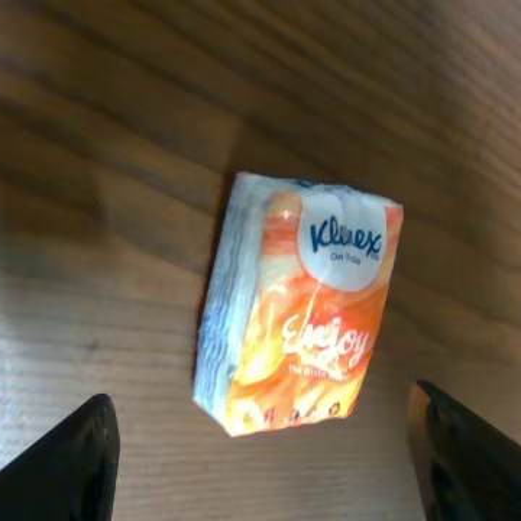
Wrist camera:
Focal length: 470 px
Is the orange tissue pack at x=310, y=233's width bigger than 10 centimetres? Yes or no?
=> No
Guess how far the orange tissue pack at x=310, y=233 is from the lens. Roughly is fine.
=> Roughly 12 centimetres
